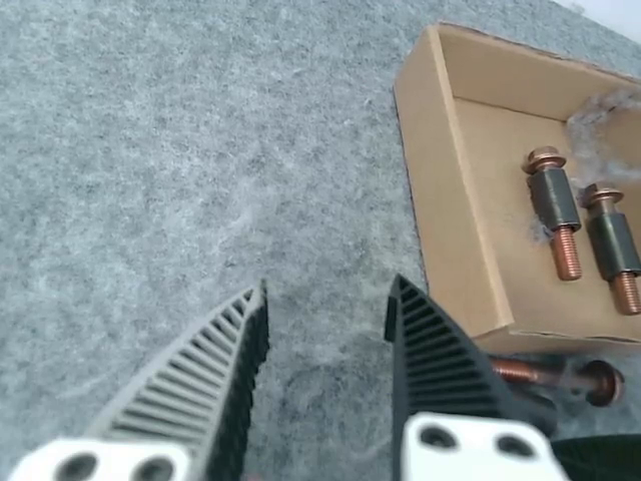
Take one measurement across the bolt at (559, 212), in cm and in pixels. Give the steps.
True size ≈ 7.8 cm
Opposite edges: (539, 147), (579, 278)
Size in pixels = √((579 − 539)² + (278 − 147)²) = 137 px
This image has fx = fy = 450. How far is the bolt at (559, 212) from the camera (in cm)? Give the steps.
Distance = focal length × true size / size in pixels = 450 × 7.8 / 137 = 25.6 cm
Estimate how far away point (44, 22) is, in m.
0.218
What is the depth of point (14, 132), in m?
0.186
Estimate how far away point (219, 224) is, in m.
0.192
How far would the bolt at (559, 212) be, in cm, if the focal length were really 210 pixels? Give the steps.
Distance = focal length × true size / size in pixels = 210 × 7.8 / 137 = 12.0 cm
